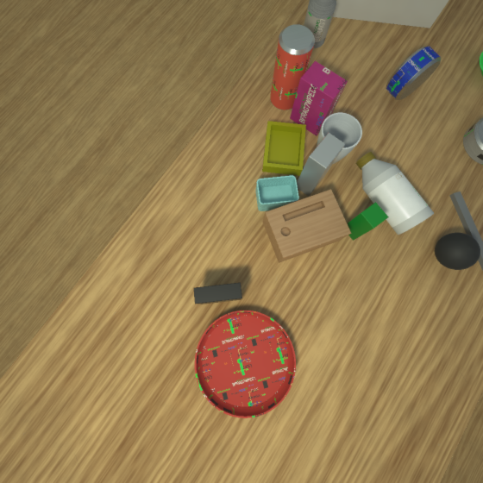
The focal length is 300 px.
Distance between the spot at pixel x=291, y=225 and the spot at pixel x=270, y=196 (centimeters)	8.9
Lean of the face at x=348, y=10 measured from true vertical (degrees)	0
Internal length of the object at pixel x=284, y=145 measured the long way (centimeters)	7.4
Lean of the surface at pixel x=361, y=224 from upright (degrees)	0
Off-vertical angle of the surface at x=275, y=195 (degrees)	90
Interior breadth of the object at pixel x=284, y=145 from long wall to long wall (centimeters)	5.5
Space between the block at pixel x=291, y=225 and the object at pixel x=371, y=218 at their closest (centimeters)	1.3
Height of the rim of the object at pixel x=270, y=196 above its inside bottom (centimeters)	3.5
